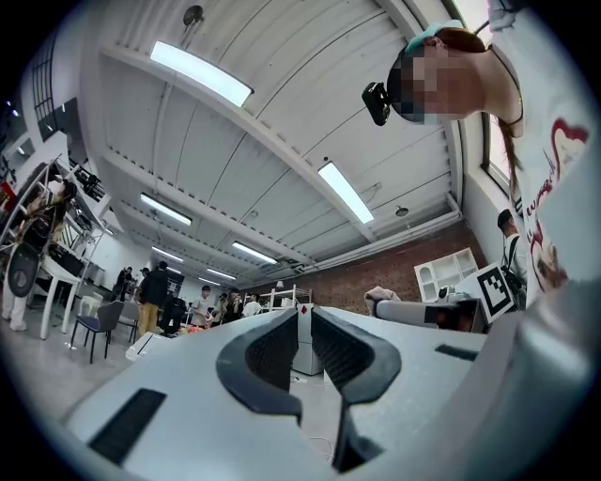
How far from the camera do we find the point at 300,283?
14.665ft

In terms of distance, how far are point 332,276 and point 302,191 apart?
7.985 ft

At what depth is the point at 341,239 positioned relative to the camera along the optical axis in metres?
3.358

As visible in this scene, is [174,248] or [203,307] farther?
[174,248]

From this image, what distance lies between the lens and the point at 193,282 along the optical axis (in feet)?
17.432

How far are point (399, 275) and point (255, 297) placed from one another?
9.878 feet

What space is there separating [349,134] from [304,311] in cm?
339.8

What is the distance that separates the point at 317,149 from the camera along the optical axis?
5.403 feet

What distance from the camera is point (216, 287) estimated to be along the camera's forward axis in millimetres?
5954

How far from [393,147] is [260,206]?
2.334 meters

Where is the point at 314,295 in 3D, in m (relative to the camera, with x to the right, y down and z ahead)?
(0.351, 1.610, 3.869)

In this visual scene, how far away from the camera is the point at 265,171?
1957mm

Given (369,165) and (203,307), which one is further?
(203,307)

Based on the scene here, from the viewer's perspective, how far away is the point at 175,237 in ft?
11.657

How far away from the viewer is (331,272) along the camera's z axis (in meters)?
3.759

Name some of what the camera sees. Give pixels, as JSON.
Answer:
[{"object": "cloth", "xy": [384, 294]}]

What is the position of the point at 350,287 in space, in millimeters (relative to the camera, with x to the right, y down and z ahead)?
(1168, 1150, 3197)

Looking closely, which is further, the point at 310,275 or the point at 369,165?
the point at 310,275
